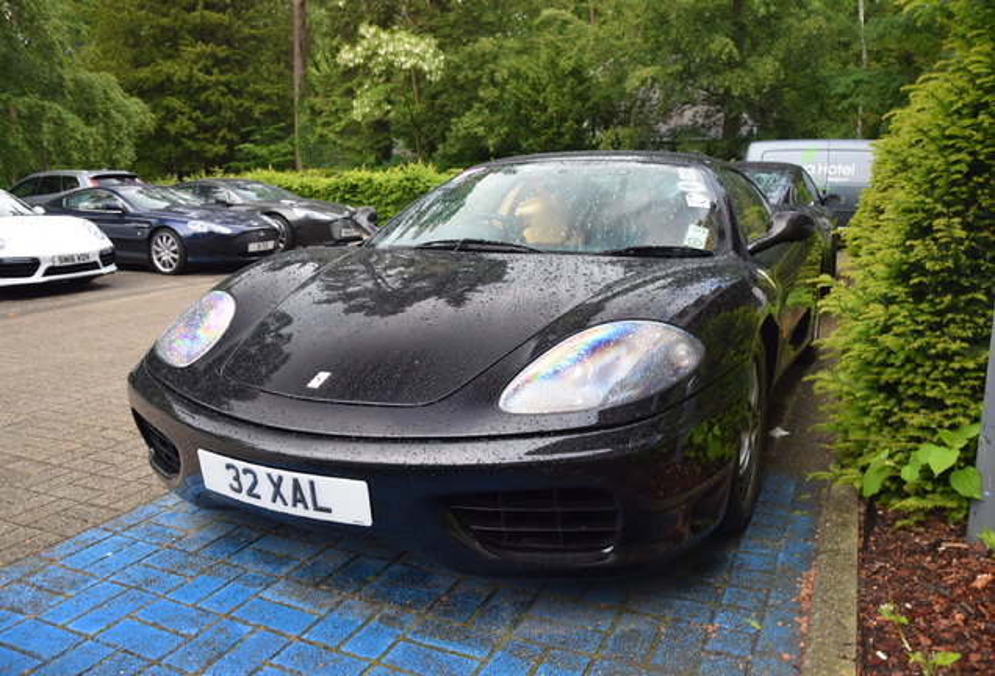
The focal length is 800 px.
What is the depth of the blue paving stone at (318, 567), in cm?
265.8
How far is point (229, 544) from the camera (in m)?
2.834
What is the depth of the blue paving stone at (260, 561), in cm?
269.1
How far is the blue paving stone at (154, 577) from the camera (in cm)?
258.6
